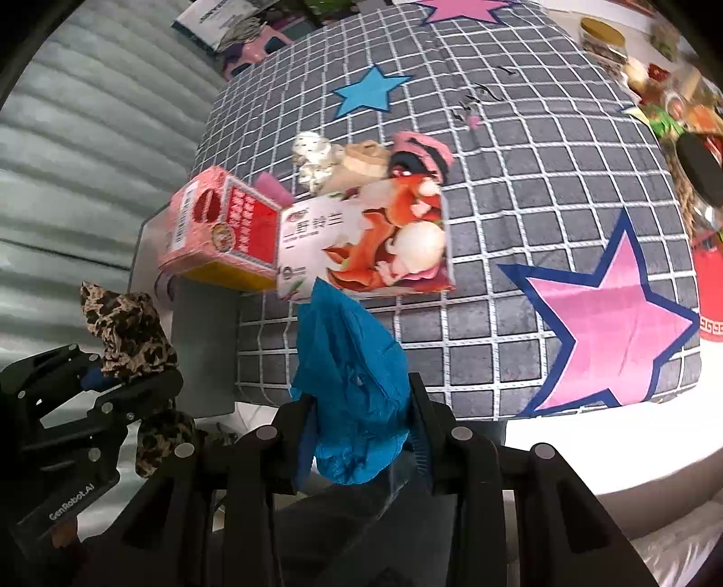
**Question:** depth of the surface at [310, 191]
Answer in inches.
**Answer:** 12.1 in from the camera.

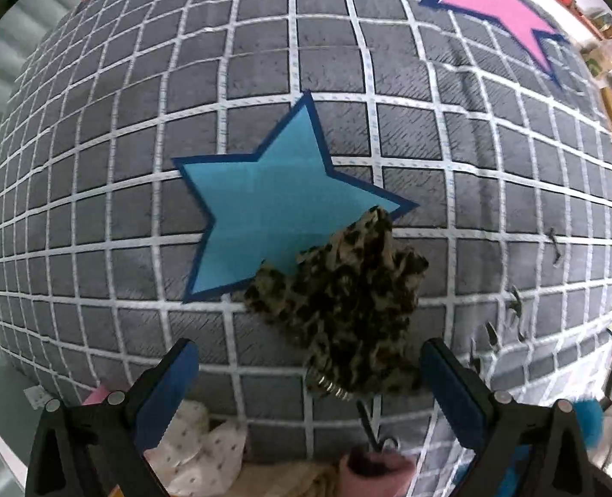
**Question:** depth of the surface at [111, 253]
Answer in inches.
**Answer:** 5.4 in from the camera.

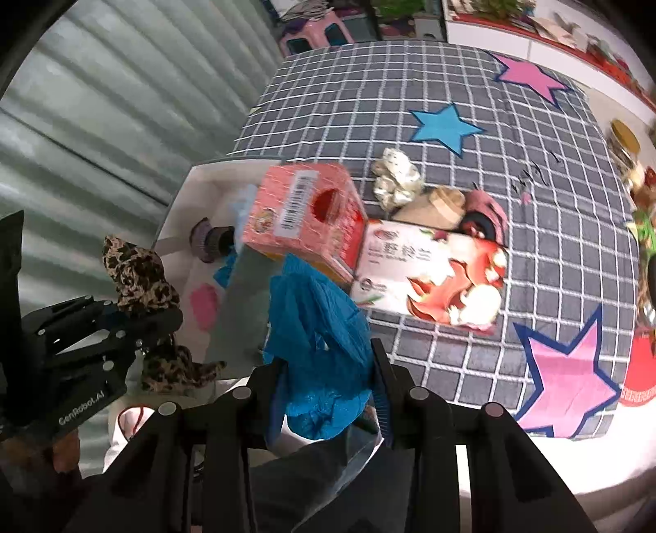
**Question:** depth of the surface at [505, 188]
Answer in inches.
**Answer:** 10.6 in from the camera.

